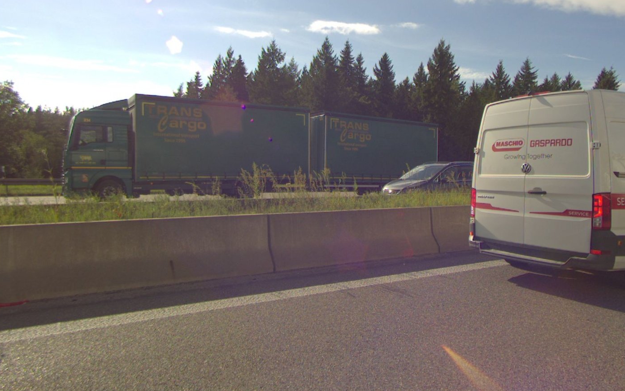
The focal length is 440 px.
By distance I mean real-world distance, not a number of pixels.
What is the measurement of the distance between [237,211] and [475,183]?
3795 millimetres

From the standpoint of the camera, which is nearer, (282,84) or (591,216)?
(591,216)

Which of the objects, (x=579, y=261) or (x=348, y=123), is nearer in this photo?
(x=579, y=261)

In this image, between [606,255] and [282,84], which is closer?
[606,255]

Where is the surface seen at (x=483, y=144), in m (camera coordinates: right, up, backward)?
(2.25, 0.65, -5.85)

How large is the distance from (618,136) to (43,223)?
23.1 feet

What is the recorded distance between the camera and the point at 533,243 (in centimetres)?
532

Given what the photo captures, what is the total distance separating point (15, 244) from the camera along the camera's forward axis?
16.4 ft

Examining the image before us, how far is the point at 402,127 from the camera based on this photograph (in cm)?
2381

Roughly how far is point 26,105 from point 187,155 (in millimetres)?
50546

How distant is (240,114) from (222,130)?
42.2 inches

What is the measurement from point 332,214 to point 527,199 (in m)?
3.06

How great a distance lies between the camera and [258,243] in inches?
262

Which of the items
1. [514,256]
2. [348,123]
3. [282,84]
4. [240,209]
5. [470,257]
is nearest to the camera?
[514,256]

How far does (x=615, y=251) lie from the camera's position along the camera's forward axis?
17.8ft

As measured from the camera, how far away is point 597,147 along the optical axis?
5321 mm

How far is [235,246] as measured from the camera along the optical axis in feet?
21.2

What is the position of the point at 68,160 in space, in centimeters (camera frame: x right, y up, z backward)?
(-2816, 392, -4991)

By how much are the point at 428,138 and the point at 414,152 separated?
57.7 inches

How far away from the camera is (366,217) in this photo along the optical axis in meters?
7.81

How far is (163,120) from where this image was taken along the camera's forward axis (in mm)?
17047

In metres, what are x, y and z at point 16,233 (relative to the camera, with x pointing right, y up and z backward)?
(-3.43, -0.42, -5.04)

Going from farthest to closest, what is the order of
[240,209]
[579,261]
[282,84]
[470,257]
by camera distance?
[282,84], [240,209], [470,257], [579,261]
